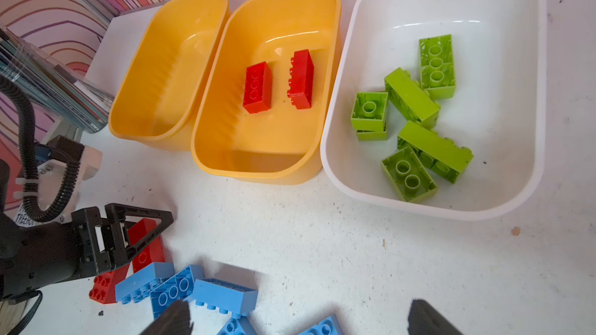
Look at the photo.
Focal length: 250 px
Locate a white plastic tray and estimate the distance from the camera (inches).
<496, 63>, 10.5 inches
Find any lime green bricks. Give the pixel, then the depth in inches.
<413, 102>, 9.9 inches
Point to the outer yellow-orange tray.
<168, 63>
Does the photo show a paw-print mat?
no
